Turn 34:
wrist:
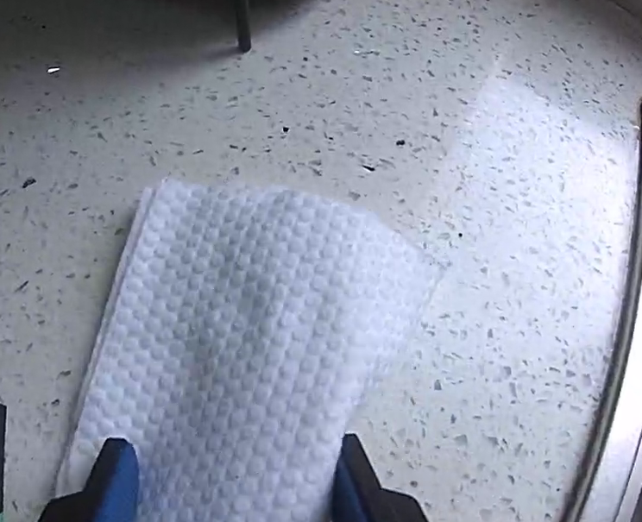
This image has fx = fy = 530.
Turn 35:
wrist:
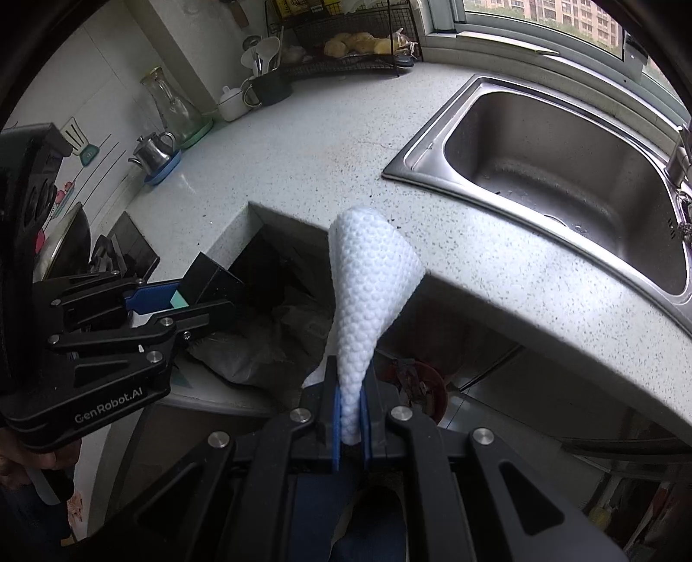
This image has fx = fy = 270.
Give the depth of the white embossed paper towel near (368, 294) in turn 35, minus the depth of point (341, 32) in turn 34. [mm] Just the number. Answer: -53
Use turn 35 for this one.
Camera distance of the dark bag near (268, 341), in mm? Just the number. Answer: 693
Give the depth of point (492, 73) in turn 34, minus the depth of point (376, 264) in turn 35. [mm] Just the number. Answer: 52
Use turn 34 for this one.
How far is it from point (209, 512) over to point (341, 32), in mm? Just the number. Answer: 156
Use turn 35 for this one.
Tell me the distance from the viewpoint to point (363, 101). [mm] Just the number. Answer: 376
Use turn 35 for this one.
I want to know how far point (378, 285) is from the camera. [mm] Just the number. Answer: 122
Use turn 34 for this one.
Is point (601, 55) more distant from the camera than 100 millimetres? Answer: Yes.
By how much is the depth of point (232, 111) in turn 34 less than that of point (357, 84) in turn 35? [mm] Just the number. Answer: 266
